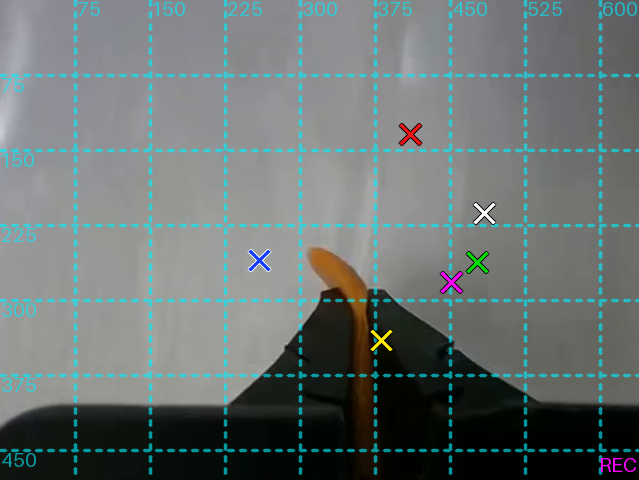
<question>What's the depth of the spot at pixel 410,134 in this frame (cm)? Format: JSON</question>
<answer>{"result_cm": 19.7}</answer>
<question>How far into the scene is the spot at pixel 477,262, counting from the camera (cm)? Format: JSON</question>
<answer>{"result_cm": 18.3}</answer>
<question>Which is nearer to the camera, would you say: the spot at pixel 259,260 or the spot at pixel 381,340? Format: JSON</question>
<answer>{"result": "spot at pixel 381,340"}</answer>
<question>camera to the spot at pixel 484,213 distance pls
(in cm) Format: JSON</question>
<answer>{"result_cm": 18.5}</answer>
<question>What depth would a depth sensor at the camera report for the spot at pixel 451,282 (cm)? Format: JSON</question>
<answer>{"result_cm": 18.4}</answer>
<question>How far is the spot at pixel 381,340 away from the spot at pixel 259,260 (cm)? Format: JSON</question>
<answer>{"result_cm": 12.8}</answer>
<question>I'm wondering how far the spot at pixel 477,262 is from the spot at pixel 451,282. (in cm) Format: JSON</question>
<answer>{"result_cm": 1.3}</answer>
